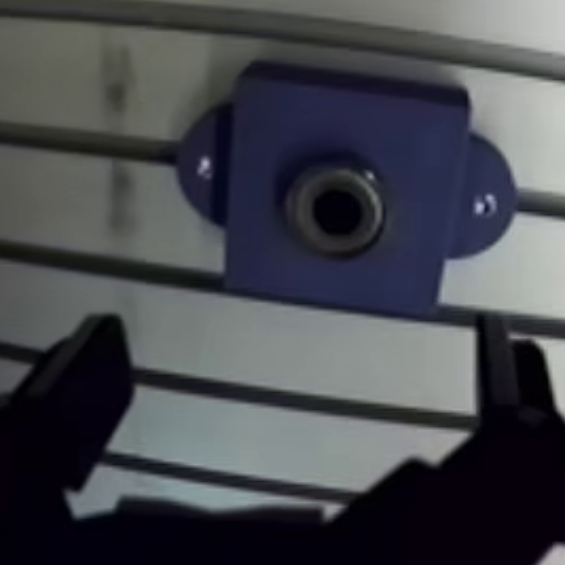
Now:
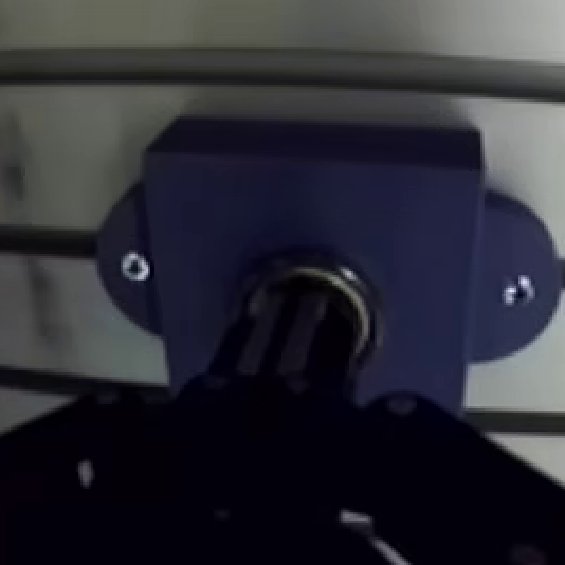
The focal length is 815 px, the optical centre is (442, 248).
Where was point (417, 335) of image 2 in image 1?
[415, 228]
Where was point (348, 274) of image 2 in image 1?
[370, 176]
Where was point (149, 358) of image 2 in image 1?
[199, 248]
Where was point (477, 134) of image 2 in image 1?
[466, 93]
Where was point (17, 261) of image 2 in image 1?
[104, 162]
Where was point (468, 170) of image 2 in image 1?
[462, 111]
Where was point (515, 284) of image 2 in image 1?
[483, 201]
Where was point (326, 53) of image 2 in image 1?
[367, 27]
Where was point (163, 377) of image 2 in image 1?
[208, 264]
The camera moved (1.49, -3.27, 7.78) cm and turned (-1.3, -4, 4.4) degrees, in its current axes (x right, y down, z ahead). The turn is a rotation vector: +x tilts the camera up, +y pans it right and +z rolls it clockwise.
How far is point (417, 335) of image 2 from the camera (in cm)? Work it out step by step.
In image 1: (415, 228)
Lens distortion: small
Corrected for the turn = (415, 228) rotated by (1.3, 4, -4.4) degrees = (470, 209)
Parallax in y = 209 - 335 = -126 px
Pixels from centre = 209 - 248 = -39 px
Depth = (focal length * move down - pixels from centre * move ahead) / parallax = (815 * (-3.27) - (-39) * 7.78) / (-126) = (-2665.05 - (-303.42)) / (-126) = -2361.63 / (-126) = 18.7 cm
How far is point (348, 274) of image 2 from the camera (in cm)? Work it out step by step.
In image 1: (370, 176)
Lens distortion: small
Corrected for the turn = (370, 176) rotated by (1.3, 4, -4.4) degrees = (421, 161)
Parallax in y = 161 - 274 = -113 px
Pixels from centre = 161 - 248 = -87 px
Depth = (focal length * move down - pixels from centre * move ahead) / parallax = (815 * (-3.27) - (-87) * 7.78) / (-113) = (-2665.05 - (-676.86)) / (-113) = -1988.19 / (-113) = 17.6 cm
